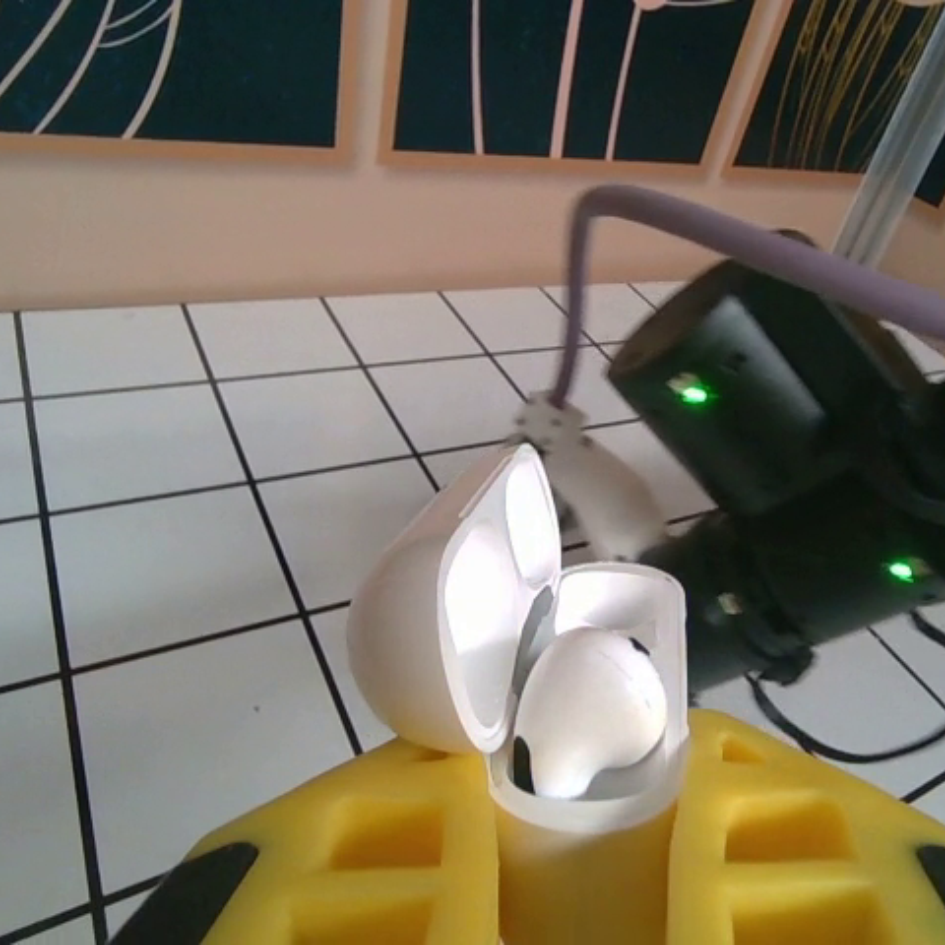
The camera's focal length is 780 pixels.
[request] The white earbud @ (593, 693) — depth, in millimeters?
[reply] 77 millimeters
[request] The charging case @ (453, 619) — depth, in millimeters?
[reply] 75 millimeters
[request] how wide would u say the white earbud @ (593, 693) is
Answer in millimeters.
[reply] 15 millimeters
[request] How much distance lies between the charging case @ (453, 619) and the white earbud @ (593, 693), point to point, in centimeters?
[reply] 1.6 centimeters
